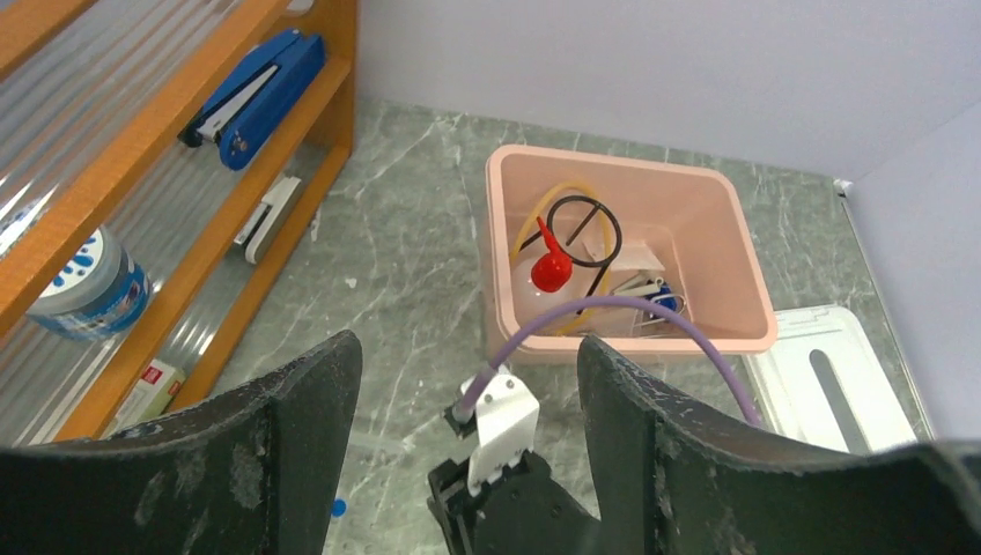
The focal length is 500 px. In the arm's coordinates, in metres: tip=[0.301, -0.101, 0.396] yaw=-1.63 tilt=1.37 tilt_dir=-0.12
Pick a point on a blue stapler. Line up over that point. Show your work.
Blue stapler: pixel (240, 116)
Going straight down, the gripper lands at: (374, 472)
Gap right in the image ≈ -0.146 m
Gap up in the image ≈ 0.242 m
Image right, in the arm's axes = (cos(yaw), sin(yaw)) = (cos(-1.63), sin(-1.63)) = (-0.059, -0.998)
Image up, in the arm's axes = (-sin(yaw), cos(yaw)) = (0.998, -0.059)
Move = gap right · image right + gap up · image up = -0.146 · (-0.059, -0.998) + 0.242 · (0.998, -0.059) = (0.250, 0.131) m
New position = tip + move = (0.301, -0.101) + (0.250, 0.131) = (0.551, 0.030) m
Length of the move = √(0.250² + 0.131²) = 0.282 m
Lined up before moving (within 0.02 m)? 0.282 ≥ 0.02, so no
